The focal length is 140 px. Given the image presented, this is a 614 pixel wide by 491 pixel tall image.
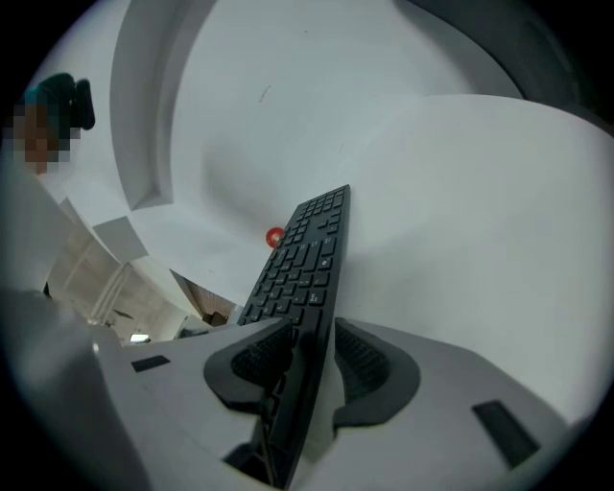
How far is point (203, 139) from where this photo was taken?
0.339 m

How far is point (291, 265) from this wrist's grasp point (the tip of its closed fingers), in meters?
0.067

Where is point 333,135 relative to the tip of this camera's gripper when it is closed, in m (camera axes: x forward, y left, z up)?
(0.200, -0.067, 0.324)

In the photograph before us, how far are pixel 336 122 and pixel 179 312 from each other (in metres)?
6.414

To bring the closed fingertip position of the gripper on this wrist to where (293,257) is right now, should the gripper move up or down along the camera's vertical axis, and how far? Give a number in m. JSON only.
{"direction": "up", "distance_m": 0.038}

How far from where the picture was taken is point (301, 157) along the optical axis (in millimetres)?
362

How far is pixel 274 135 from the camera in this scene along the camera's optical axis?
0.325m

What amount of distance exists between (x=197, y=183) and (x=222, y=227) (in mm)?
231

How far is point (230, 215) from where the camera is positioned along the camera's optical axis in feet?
1.841

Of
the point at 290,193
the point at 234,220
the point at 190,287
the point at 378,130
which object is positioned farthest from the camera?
the point at 190,287

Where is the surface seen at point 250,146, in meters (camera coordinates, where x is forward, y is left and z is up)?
(0.353, 0.167, 0.284)

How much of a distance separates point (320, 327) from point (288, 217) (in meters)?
0.453

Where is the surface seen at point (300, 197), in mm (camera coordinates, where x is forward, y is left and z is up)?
(452, 27, 154)

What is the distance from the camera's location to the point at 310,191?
0.433m

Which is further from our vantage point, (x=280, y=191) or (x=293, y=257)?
(x=280, y=191)

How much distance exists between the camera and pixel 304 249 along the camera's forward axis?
168mm

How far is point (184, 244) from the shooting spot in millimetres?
530

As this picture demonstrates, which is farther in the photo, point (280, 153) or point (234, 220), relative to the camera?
point (234, 220)

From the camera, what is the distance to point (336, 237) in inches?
6.19

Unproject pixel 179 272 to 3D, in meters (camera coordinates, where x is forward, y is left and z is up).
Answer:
(0.714, 0.798, -0.172)

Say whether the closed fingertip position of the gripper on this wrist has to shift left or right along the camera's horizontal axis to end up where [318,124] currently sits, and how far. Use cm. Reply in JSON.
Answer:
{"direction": "right", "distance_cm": 3.1}

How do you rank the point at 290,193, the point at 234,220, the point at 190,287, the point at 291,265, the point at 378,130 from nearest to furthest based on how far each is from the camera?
1. the point at 291,265
2. the point at 378,130
3. the point at 290,193
4. the point at 234,220
5. the point at 190,287

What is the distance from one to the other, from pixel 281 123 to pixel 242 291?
681 millimetres

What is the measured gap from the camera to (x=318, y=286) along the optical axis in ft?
0.446

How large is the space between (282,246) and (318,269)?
0.076 m

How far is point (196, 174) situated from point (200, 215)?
0.734 feet

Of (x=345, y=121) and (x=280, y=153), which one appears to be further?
(x=280, y=153)
